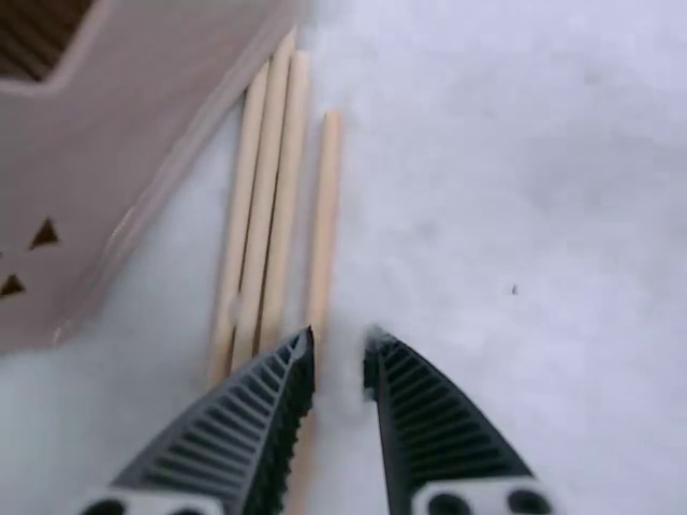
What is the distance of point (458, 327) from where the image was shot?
138 millimetres

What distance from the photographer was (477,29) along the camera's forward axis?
124mm

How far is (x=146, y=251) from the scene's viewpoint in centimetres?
14.6

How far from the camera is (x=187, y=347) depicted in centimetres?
15.1

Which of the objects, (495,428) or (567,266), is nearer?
(495,428)

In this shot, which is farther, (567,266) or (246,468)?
(567,266)

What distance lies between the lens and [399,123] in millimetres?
129

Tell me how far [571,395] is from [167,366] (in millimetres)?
121

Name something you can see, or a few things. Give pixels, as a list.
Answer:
- basket [129,140]

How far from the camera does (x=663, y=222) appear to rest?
0.13m

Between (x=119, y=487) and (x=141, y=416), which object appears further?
(x=141, y=416)

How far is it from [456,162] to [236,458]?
0.09m

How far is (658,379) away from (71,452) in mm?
184

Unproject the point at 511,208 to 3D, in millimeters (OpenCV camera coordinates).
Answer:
(45, -14, 131)

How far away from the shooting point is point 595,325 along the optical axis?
134 mm

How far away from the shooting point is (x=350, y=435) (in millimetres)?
149

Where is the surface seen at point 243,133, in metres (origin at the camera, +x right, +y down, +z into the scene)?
(-0.028, -0.035, 0.135)

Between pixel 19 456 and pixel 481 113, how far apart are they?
18.7 cm
